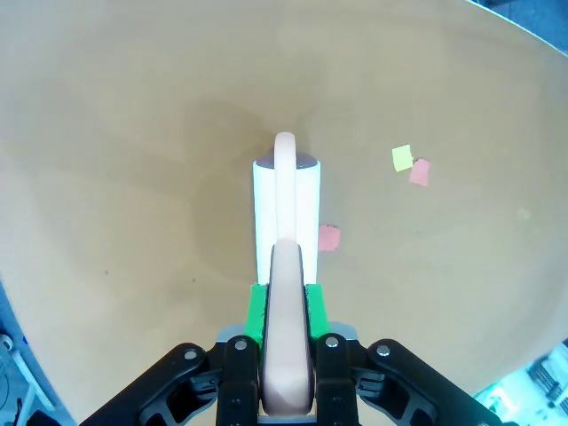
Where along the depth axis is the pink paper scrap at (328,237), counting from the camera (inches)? Estimated at 10.5 in.
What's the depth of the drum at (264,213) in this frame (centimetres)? Maybe 19.6 cm.
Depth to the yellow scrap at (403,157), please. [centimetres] Somewhere near 25.5 cm.
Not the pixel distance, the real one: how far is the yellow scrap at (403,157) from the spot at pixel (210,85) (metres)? They're about 0.164 m apart.
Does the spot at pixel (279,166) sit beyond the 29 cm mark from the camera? No
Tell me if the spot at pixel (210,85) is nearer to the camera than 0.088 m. No
